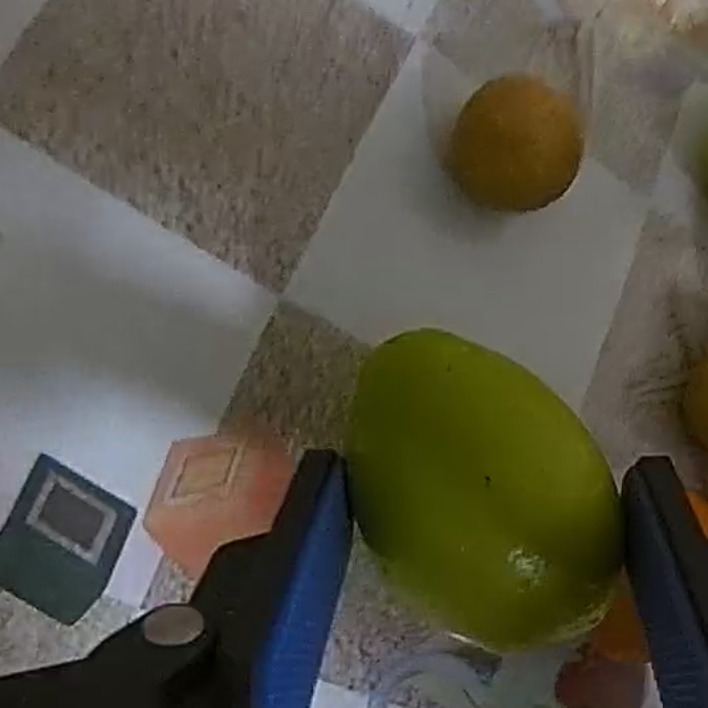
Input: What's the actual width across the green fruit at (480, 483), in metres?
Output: approx. 0.035 metres
